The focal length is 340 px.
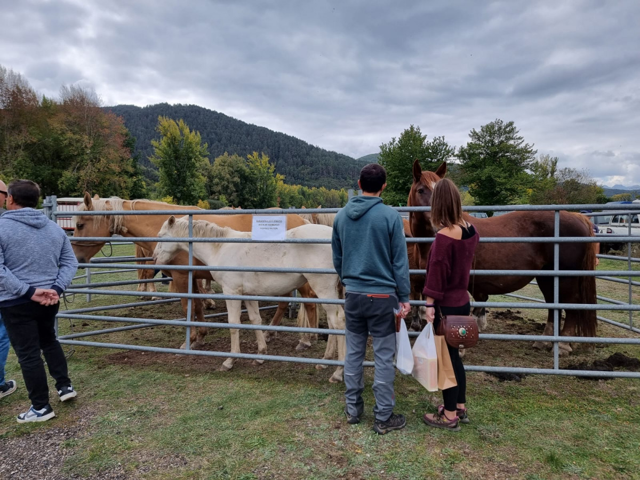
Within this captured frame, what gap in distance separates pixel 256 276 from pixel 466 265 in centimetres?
249

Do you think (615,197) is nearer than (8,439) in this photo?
No

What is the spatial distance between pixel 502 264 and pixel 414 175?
162cm

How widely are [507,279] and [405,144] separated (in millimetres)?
40922

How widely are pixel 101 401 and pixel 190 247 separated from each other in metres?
1.80

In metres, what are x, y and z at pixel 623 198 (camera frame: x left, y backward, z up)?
(-40.16, -45.53, 5.54)

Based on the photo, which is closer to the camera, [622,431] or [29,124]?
[622,431]

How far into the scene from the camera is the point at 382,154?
145 feet

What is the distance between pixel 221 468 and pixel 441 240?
88.6 inches

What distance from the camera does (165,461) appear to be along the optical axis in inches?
97.6

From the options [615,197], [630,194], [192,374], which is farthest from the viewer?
[615,197]

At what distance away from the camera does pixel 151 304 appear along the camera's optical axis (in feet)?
23.3

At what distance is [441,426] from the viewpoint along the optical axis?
2787 mm

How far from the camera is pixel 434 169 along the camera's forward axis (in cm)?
4319

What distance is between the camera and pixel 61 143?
34.2 metres

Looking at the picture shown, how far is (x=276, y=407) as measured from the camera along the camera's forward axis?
3213 mm

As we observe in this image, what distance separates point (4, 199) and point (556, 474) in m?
5.60

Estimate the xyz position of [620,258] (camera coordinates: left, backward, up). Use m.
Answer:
(-4.31, -4.95, -0.27)

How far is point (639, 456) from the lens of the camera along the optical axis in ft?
7.88

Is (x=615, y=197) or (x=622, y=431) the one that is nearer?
(x=622, y=431)

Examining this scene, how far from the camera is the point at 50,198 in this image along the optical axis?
14.2 feet

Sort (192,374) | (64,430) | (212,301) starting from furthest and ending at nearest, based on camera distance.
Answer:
(212,301)
(192,374)
(64,430)

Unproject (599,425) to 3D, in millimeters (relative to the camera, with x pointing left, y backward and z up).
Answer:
(-2269, -2799, -1510)
